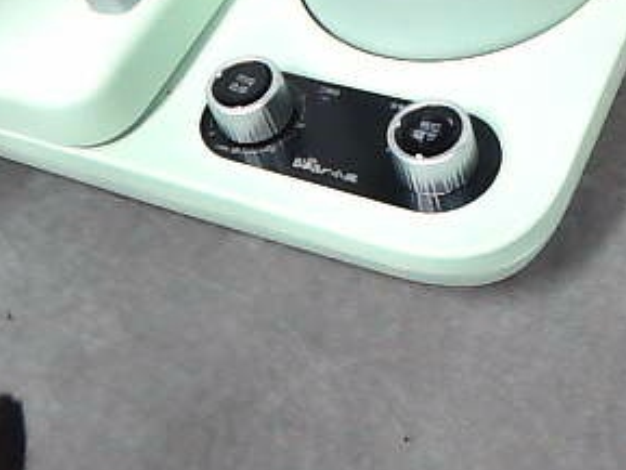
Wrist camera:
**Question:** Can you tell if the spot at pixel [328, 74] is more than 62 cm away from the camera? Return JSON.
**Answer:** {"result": false}

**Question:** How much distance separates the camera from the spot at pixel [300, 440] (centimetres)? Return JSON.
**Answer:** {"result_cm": 39.0}

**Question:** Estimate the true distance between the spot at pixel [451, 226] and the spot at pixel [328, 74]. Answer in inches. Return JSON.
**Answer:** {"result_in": 3.9}

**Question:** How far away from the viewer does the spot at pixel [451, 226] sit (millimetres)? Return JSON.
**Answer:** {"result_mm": 363}

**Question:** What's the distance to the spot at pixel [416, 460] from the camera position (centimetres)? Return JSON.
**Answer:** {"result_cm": 37.4}

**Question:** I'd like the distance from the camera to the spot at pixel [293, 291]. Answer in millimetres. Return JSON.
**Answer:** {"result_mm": 429}

